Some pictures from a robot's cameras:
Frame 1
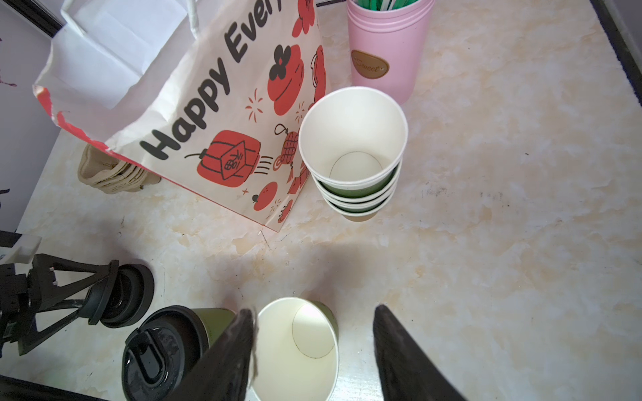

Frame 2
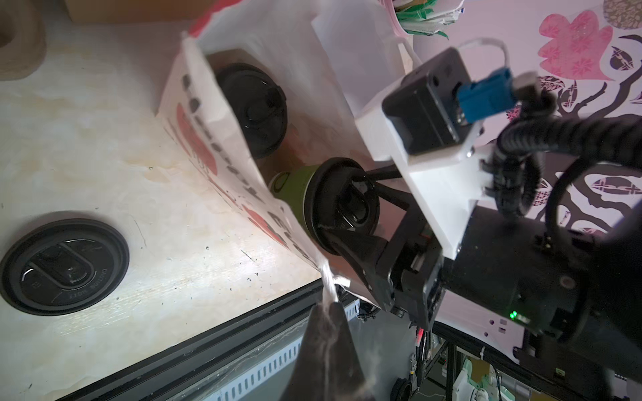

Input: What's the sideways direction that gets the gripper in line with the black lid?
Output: left
